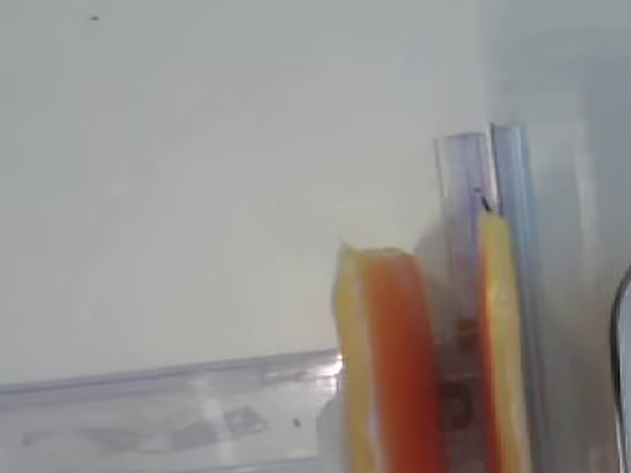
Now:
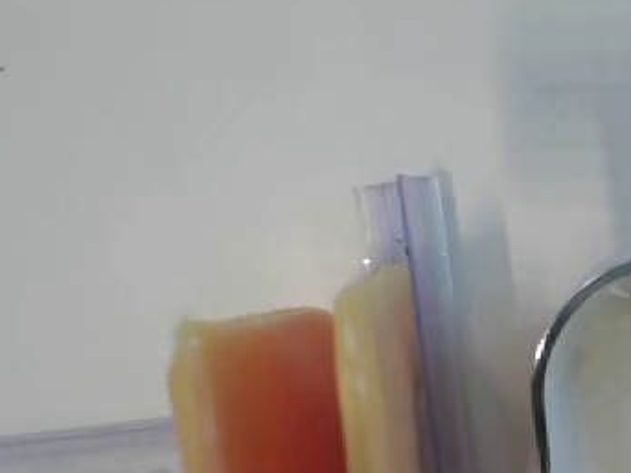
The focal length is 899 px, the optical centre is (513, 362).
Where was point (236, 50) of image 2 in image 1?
[325, 3]
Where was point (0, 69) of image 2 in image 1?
[95, 18]
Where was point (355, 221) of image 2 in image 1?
[436, 171]
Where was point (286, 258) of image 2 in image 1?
[369, 206]
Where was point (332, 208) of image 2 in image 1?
[414, 158]
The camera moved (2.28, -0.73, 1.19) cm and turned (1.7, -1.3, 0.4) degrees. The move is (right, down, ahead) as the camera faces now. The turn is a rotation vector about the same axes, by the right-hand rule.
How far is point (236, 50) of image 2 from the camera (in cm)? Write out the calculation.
In image 1: (325, 3)
Lens distortion: small
Corrected for the turn = (325, 3) rotated by (-1.7, 1.3, -0.4) degrees = (346, 36)
Shift in x = 346 - 236 = 110 px
Pixels from centre = 346 - 513 = -167 px
Depth = (focal length * move right - pixels from centre * move ahead) / shift = (899 * 2.28 - (-167) * 1.19) / 110 = (2049.72 - (-198.73)) / 110 = 2248.45 / 110 = 20.4 cm
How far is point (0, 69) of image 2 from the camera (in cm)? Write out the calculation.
In image 1: (95, 18)
Lens distortion: small
Corrected for the turn = (95, 18) rotated by (-1.7, 1.3, -0.4) degrees = (122, 54)
Shift in x = 122 - 0 = 122 px
Pixels from centre = 122 - 513 = -391 px
Depth = (focal length * move right - pixels from centre * move ahead) / shift = (899 * 2.28 - (-391) * 1.19) / 122 = (2049.72 - (-465.29)) / 122 = 2515.01 / 122 = 20.6 cm
